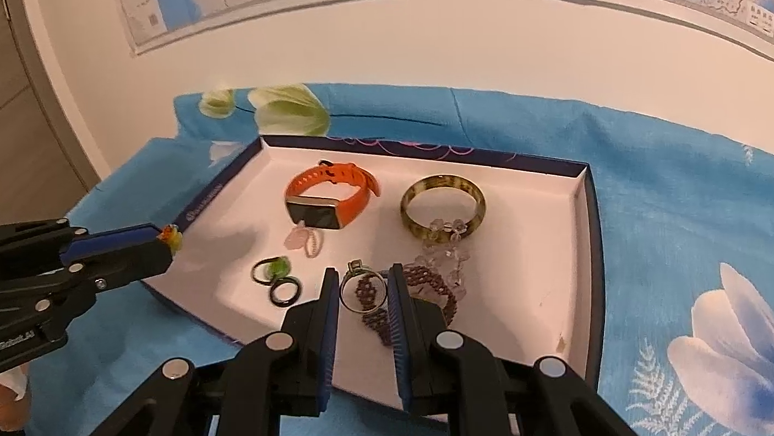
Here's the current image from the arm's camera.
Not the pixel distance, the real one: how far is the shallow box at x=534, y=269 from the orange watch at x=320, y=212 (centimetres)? My estimate is 14.8 cm.
